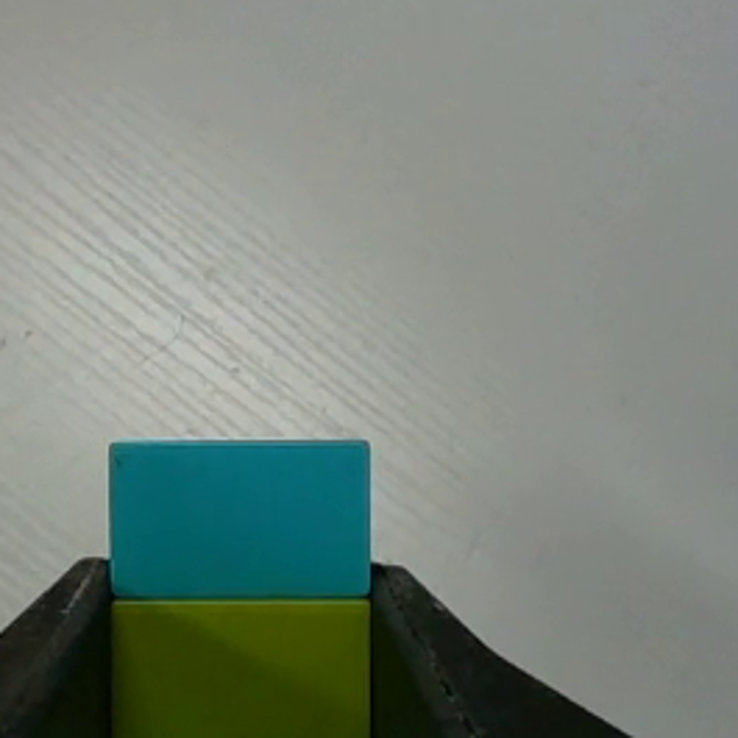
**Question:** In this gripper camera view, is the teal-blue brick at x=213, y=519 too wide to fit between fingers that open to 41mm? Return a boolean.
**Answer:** false

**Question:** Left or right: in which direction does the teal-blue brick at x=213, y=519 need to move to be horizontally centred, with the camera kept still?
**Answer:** right

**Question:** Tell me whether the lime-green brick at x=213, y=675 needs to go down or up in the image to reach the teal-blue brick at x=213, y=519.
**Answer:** up

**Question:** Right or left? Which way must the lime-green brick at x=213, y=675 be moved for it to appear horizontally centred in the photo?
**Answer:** right

